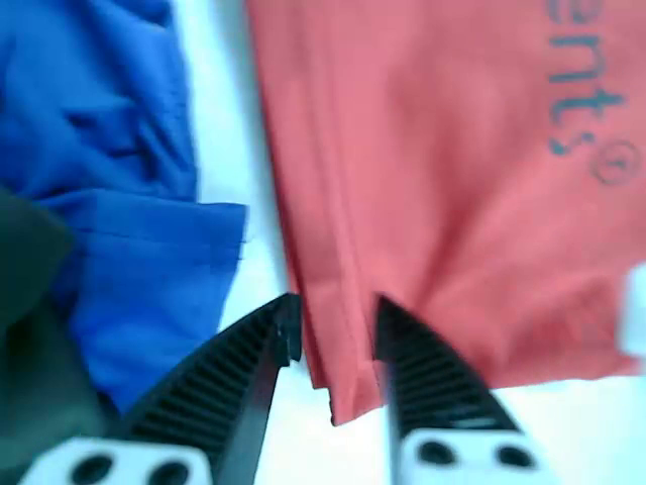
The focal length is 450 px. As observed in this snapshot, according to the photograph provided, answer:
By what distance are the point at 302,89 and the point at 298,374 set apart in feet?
0.323

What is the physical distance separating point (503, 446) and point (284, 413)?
0.108 metres

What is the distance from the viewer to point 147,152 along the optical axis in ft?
0.398

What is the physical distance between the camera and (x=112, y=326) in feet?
0.442

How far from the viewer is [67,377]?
4.70 inches

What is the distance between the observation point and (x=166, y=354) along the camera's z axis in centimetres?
14.7

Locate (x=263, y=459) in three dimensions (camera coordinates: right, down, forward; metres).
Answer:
(-0.023, 0.085, 0.179)

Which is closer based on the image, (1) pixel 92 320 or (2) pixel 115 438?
(2) pixel 115 438

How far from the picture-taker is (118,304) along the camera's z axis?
0.419 ft

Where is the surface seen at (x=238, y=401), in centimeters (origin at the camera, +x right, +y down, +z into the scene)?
(-1.7, 3.2, 9.1)

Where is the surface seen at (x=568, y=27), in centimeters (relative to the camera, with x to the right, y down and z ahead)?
(6.6, -5.7, 12.2)

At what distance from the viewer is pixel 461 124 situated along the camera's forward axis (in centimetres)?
12.8

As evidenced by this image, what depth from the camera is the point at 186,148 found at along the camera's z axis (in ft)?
0.388

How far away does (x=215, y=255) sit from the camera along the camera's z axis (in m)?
0.131

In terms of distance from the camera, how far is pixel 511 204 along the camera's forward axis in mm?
132

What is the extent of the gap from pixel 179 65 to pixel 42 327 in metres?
0.073

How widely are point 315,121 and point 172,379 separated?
2.93 inches

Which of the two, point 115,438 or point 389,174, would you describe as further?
point 389,174

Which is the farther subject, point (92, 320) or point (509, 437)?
point (92, 320)

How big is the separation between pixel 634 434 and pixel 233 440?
0.170 meters

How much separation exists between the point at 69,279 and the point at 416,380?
9.1 centimetres
